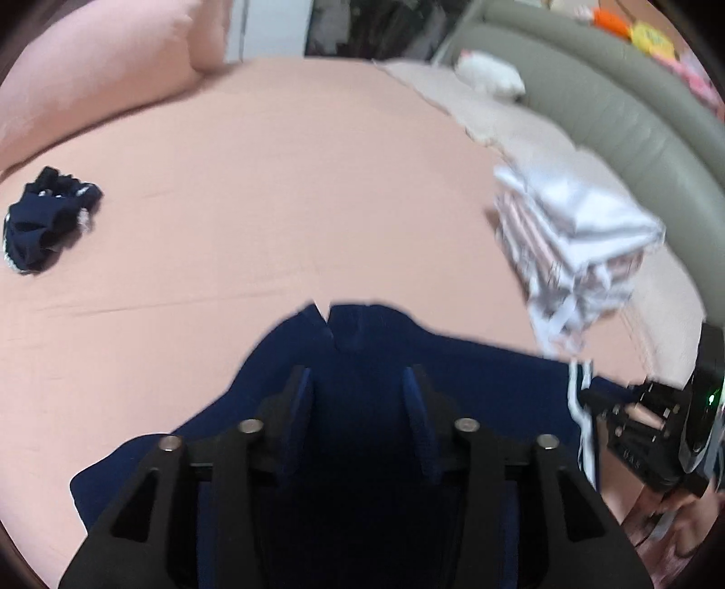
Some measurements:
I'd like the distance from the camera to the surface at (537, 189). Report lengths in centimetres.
Approximately 24.0 cm.
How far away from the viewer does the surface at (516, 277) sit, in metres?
Depth: 0.289 m.
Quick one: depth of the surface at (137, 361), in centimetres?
16.1 cm, roughly.
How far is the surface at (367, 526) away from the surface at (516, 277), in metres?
About 0.290 m.
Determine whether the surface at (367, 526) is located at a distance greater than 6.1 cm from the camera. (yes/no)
Yes.
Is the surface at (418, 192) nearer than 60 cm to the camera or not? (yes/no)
Yes.
